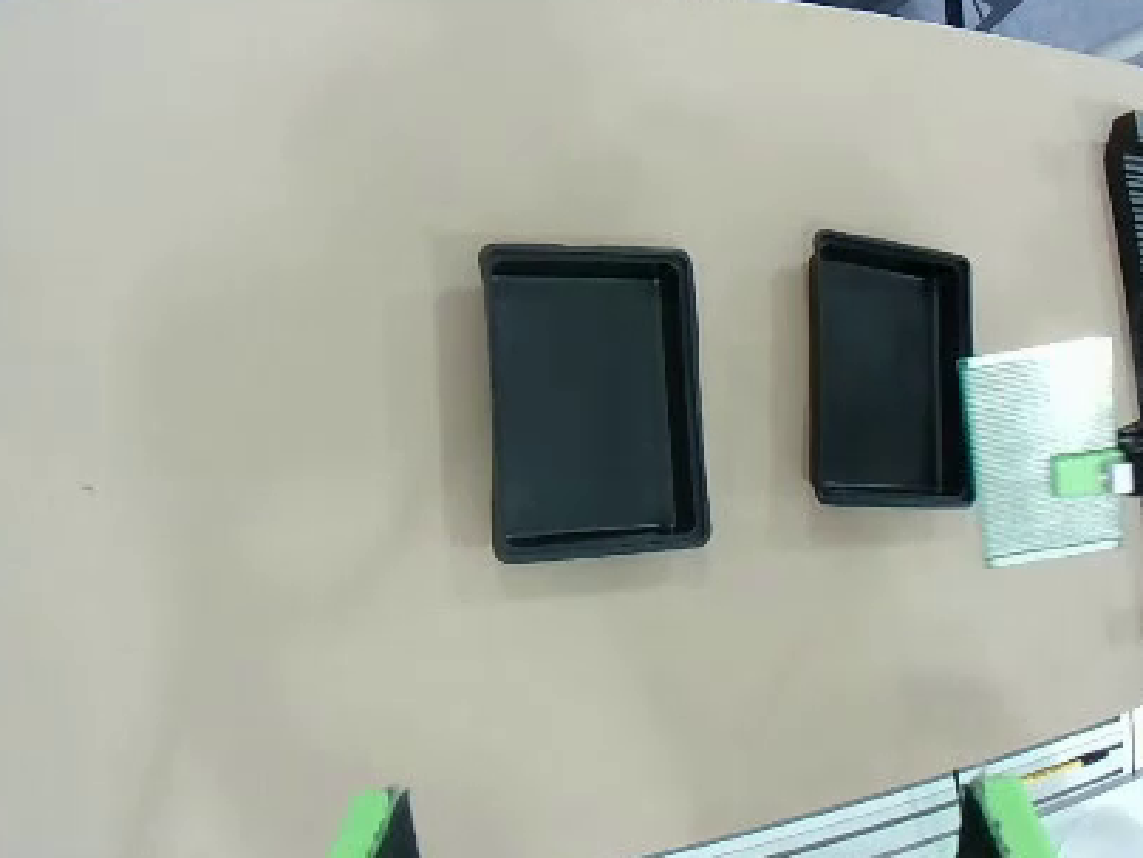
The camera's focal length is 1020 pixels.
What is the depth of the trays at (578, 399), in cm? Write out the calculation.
Physical span ≈ 13.1 cm
Endpoints: (492, 404), (701, 394)
Span in the image = √((701 − 492)² + (404 − 394)²) = 209 px
Distance from the camera = focal length × physical span ÷ span in the image = 1020 × 13.1 ÷ 209 = 63.9 cm
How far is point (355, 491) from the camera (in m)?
0.582
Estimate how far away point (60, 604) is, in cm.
50.7
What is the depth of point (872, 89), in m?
0.741
